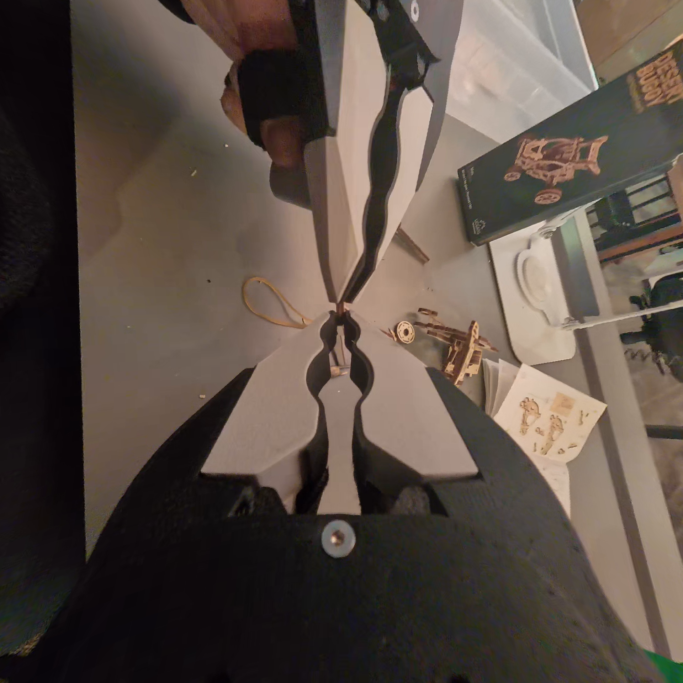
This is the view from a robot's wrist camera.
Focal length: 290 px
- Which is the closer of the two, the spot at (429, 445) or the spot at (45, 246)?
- The spot at (429, 445)
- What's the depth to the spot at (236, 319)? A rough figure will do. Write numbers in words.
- Nineteen centimetres
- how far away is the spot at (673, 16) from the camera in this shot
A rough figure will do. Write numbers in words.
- One hundred ninety-five centimetres
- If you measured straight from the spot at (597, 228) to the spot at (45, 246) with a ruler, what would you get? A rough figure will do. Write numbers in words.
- Two hundred sixty-five centimetres
